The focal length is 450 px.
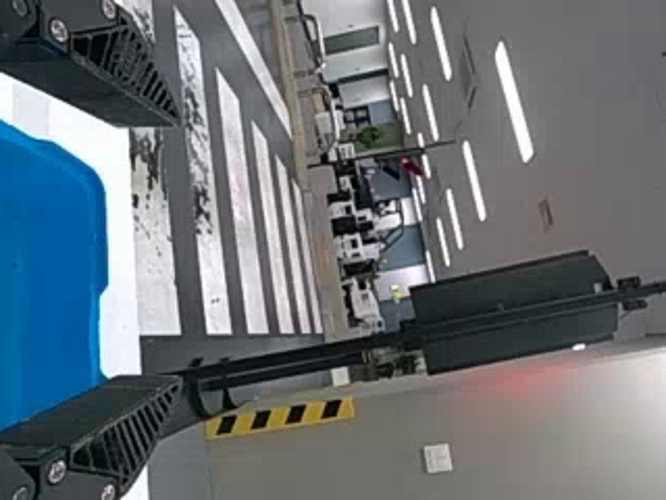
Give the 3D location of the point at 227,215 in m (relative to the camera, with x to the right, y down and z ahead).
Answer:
(-0.792, -0.260, 3.432)

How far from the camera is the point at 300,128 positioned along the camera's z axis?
7.183 meters

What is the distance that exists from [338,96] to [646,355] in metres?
7.533

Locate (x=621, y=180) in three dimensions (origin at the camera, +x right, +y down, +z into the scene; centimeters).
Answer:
(190.4, -46.2, 291.9)

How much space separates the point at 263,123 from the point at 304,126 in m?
2.705

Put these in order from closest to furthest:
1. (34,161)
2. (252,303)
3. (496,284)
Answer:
(34,161) < (496,284) < (252,303)

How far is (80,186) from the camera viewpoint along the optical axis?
444mm

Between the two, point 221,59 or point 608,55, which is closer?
point 608,55

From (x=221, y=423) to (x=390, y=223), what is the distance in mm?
7924

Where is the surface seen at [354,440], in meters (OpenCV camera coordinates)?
(0.111, 0.970, 2.296)

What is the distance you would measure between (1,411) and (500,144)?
550.2 centimetres

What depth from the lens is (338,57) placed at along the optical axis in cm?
853.0

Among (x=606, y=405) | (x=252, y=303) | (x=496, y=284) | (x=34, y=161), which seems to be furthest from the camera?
(x=252, y=303)

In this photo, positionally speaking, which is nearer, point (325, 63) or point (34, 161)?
point (34, 161)

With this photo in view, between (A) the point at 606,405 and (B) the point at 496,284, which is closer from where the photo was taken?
(B) the point at 496,284

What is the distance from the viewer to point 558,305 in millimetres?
1555

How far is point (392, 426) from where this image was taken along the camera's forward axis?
7.469 ft

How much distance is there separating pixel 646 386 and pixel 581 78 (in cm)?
218.2

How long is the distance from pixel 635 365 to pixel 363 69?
7577 millimetres

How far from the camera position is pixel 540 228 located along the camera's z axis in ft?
14.697

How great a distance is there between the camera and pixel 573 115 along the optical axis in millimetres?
3408

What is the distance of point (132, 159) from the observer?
86.23 inches

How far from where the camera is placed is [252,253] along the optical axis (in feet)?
12.824
